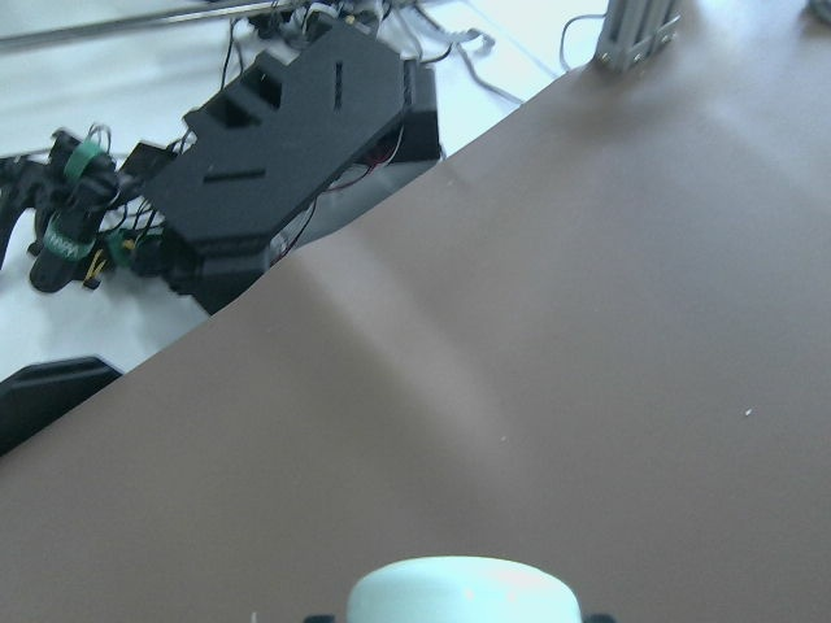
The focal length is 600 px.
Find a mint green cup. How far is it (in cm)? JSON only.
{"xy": [461, 591], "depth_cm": 13.1}
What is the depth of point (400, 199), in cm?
49.6
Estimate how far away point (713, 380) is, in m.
0.410
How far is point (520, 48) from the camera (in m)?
0.693
